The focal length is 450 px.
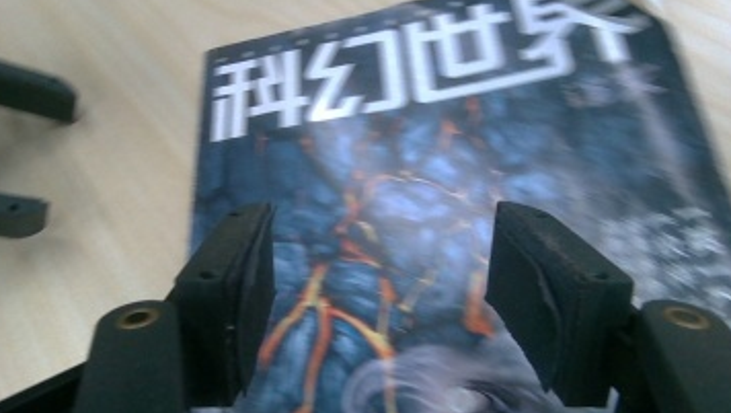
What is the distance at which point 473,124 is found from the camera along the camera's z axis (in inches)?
6.64

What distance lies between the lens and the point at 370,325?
0.148m

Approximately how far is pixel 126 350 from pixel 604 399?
2.92 inches

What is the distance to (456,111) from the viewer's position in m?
0.172

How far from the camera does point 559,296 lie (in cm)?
7.6

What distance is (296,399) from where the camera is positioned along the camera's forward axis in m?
0.144

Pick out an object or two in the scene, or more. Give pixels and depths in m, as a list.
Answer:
- cover art [421,163]: 0.166 m

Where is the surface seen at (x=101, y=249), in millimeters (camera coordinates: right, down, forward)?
(-116, 19, 190)

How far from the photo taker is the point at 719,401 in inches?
2.08

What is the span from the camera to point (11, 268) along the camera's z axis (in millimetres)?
195

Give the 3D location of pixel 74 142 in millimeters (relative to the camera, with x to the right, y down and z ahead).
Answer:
(-147, -32, 216)

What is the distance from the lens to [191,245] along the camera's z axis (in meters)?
0.181

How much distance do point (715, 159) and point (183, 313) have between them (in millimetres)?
166

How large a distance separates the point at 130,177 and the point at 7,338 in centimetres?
8.5

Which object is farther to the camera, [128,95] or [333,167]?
[128,95]

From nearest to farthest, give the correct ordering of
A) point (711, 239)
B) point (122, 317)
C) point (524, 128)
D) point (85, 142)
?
point (122, 317), point (711, 239), point (524, 128), point (85, 142)

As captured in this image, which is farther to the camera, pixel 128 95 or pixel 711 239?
pixel 128 95
